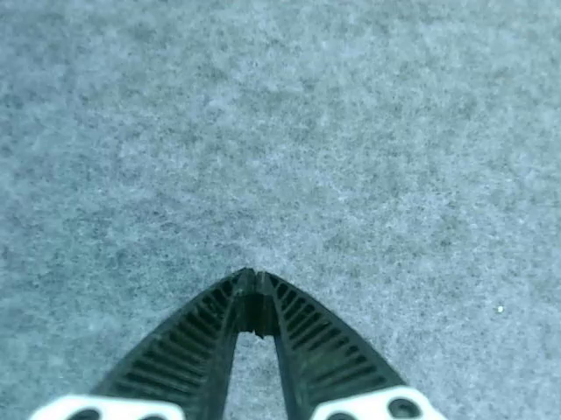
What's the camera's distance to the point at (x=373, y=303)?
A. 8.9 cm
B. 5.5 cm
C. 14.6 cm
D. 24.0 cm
C
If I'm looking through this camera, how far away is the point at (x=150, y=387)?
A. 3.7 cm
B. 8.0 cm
B
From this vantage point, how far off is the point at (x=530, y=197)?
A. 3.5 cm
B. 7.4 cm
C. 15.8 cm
C
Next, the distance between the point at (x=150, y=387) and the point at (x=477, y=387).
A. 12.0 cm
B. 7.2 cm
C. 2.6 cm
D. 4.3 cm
A
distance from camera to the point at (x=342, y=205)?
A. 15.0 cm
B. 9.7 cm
A
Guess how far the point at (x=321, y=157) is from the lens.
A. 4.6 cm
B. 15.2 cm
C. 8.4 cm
B
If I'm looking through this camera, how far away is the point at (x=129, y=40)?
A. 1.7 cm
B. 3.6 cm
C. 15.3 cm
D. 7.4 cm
C
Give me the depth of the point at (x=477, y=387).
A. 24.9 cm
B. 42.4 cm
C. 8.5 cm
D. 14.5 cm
D
